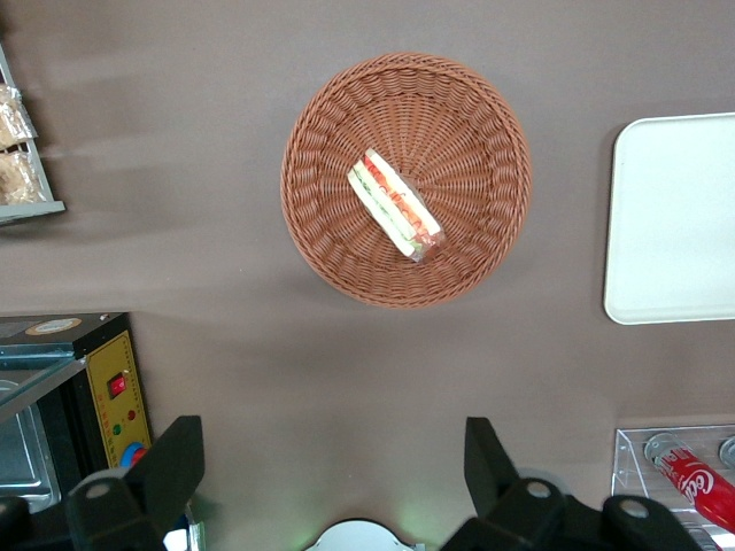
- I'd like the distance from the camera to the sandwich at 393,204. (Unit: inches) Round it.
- 19 inches
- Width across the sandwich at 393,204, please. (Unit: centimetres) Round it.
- 5 centimetres
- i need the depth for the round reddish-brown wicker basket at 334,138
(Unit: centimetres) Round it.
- 55 centimetres
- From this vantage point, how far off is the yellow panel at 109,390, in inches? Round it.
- 23 inches
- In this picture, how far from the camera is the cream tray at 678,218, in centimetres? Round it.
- 57 centimetres
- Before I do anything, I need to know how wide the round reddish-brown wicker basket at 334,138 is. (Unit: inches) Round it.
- 11 inches
